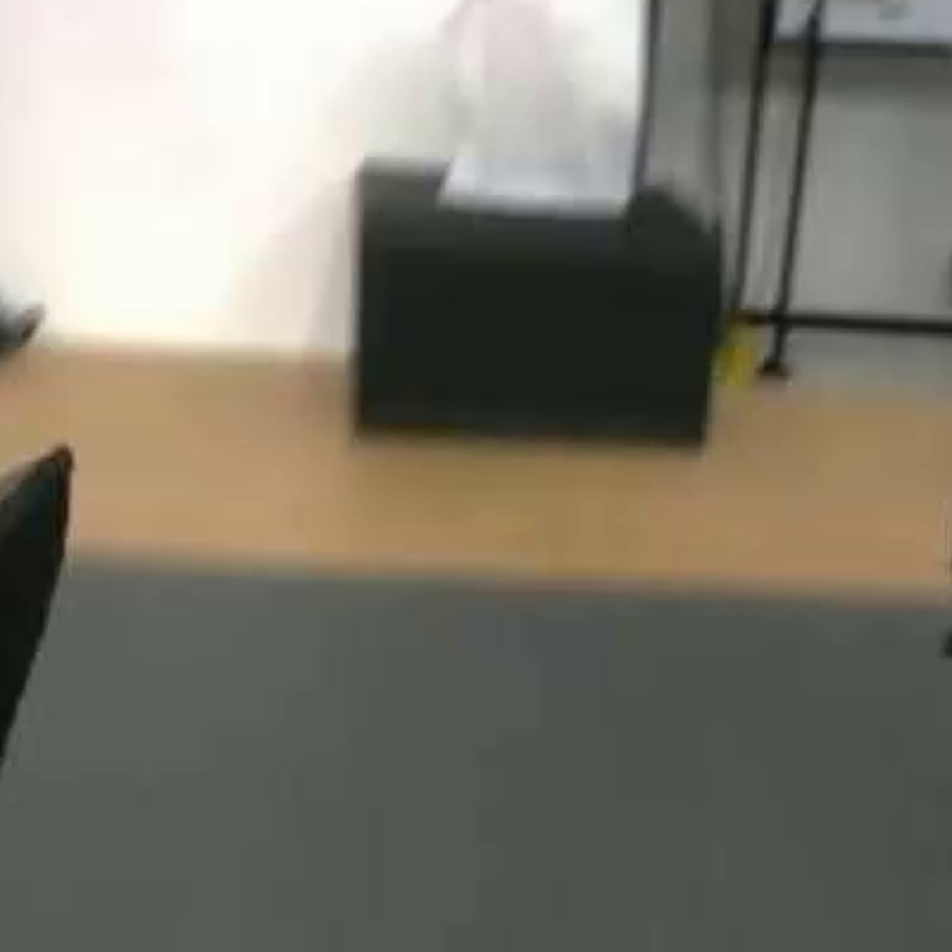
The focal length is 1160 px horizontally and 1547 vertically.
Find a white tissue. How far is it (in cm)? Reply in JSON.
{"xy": [553, 34], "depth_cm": 63.0}
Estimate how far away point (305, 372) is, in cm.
73.5
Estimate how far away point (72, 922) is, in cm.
33.2
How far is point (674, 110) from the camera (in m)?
2.876
